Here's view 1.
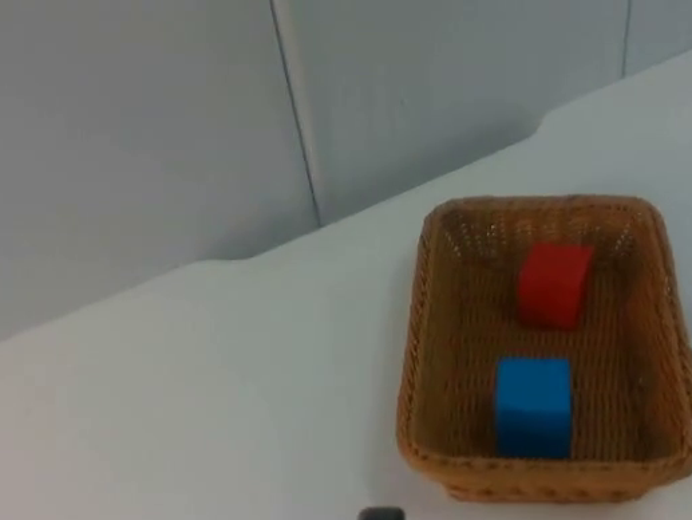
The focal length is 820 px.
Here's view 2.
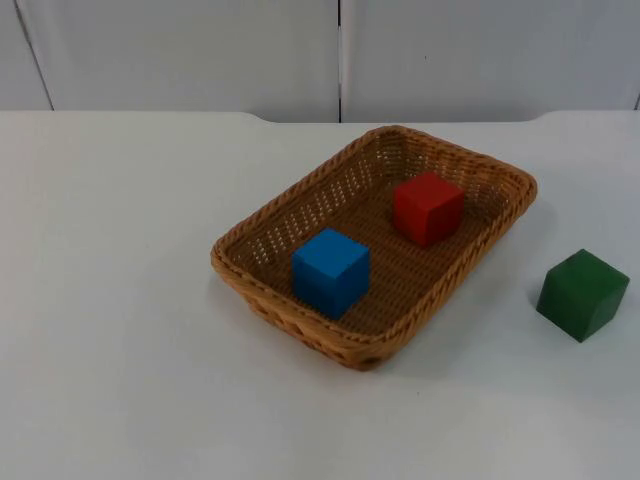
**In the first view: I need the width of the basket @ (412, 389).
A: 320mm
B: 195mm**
B: 195mm

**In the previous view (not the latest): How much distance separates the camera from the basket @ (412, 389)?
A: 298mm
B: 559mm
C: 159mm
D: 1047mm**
B: 559mm

